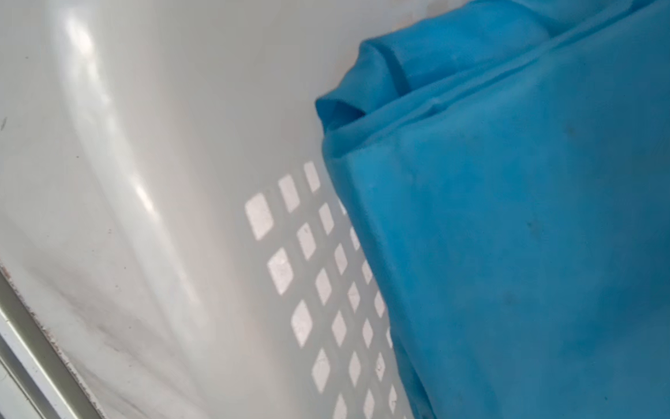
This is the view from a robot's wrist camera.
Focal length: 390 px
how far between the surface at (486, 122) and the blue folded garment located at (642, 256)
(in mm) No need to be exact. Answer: 69 mm
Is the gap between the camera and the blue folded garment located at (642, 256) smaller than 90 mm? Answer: no
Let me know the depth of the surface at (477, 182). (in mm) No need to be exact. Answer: 122 mm
